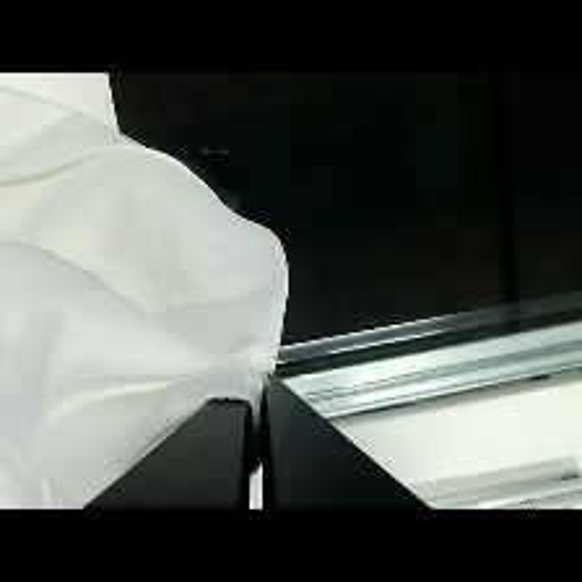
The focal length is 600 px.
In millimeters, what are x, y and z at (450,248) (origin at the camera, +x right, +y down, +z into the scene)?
(149, -55, 447)

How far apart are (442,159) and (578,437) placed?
0.821 ft

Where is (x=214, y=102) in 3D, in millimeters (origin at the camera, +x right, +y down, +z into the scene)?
(-26, -150, 407)

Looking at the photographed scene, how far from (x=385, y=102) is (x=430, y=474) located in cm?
28.9

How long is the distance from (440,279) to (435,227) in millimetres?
40

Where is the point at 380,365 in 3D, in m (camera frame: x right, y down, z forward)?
(0.100, 0.034, 0.465)

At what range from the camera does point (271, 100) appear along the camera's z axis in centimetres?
41.0

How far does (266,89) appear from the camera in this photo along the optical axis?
408 millimetres

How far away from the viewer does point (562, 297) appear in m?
0.462

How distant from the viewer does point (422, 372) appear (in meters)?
0.469

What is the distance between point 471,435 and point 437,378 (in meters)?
0.056

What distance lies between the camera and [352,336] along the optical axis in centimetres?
46.0

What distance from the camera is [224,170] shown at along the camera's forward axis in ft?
1.374

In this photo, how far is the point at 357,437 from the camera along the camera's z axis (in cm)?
47.5

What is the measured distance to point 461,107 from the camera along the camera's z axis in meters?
0.424

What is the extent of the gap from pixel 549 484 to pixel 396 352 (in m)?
0.170

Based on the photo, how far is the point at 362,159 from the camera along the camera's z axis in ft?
1.398

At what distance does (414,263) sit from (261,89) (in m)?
0.168
